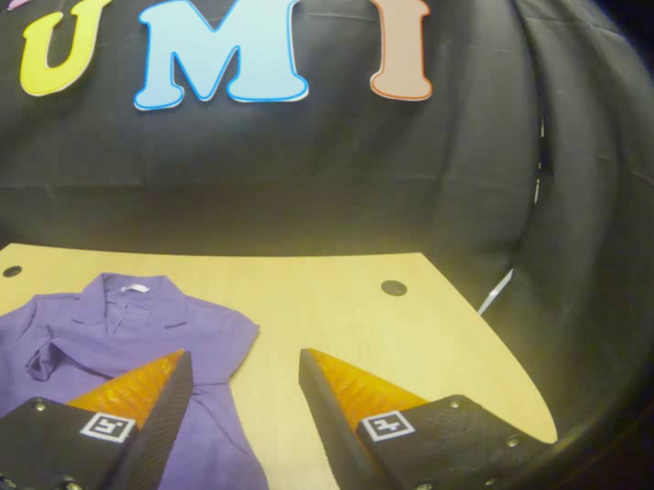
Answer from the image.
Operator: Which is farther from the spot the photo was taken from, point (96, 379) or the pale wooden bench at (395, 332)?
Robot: pale wooden bench at (395, 332)
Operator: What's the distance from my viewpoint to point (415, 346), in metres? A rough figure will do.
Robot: 0.41
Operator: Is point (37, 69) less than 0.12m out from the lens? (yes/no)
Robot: No.
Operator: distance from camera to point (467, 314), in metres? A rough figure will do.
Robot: 0.48
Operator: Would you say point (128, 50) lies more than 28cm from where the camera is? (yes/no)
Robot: Yes.
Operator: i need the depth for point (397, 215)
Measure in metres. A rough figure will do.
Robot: 0.64
